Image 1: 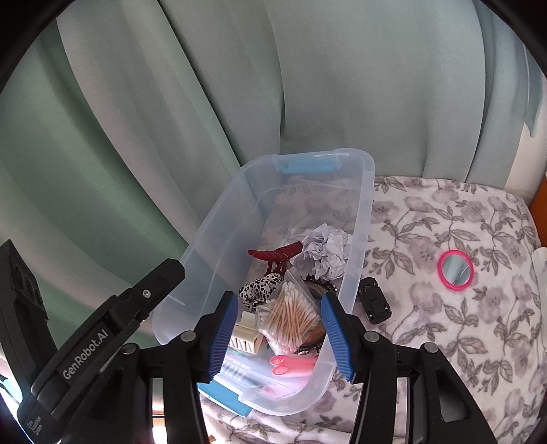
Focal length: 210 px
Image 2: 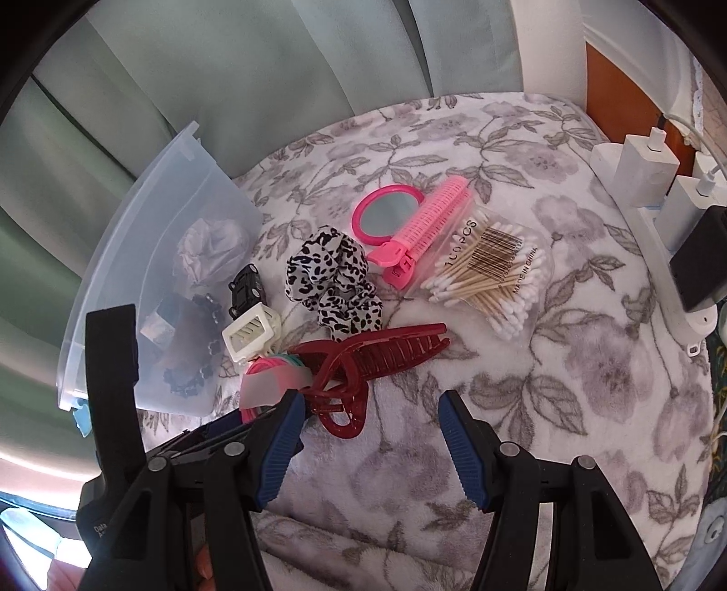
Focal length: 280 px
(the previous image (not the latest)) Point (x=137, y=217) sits 11.7 inches from the camera.
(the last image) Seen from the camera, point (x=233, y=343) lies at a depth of 9.0 inches.
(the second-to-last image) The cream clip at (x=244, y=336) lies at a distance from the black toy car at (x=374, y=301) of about 7.1 inches.
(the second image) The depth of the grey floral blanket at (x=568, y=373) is 5.4 inches.
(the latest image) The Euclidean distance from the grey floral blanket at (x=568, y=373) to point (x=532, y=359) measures 1.0 inches.
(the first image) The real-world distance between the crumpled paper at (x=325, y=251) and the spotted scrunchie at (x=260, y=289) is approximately 4.2 inches.
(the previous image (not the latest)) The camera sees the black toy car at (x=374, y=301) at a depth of 10.3 inches.
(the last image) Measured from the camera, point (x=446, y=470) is 5.8 inches away.
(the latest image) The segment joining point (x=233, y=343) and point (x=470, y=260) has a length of 8.0 inches.
